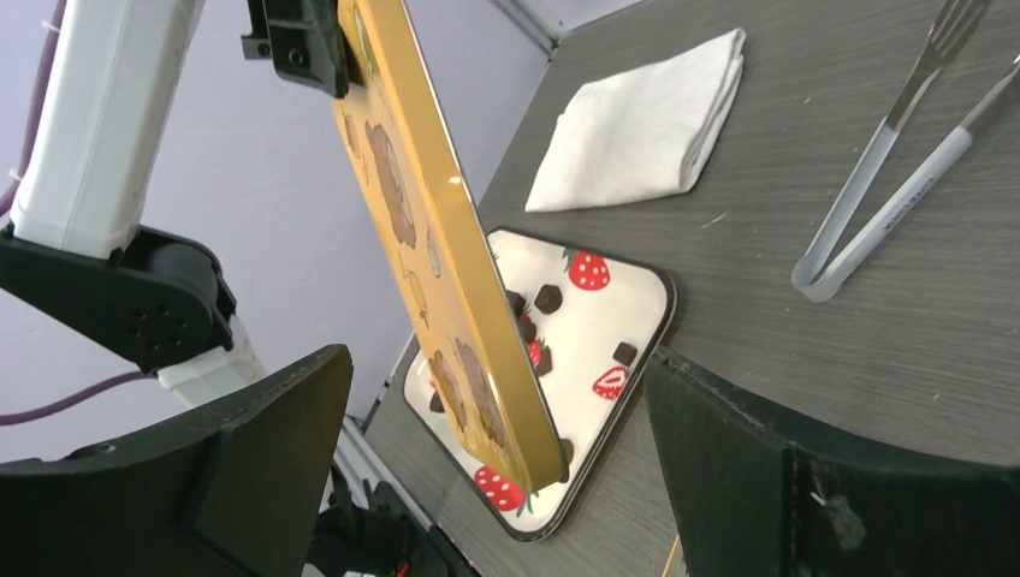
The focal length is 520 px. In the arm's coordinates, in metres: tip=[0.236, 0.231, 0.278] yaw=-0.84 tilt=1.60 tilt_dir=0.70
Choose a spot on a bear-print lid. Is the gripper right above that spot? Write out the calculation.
Bear-print lid: pixel (387, 113)
Spot straight below the gripper: (503, 363)
Offset right in the picture ~ 0.001 m
Offset up in the picture ~ 0.074 m
Picture right, in the arm's axes = (cos(yaw), sin(yaw)) = (cos(-0.84), sin(-0.84)) = (0.667, -0.745)
Picture up, in the arm's axes = (-sin(yaw), cos(yaw)) = (0.745, 0.667)
Move = offset right * picture right + offset up * picture up = 0.001 * (0.667, -0.745) + 0.074 * (0.745, 0.667) = (0.056, 0.049) m
Goal = tip + move = (0.236, 0.231) + (0.056, 0.049) = (0.292, 0.280) m
Length of the move = sqrt(0.056**2 + 0.049**2) = 0.074 m
Lined up (within 0.02 m)? 0.074 >= 0.02, so no
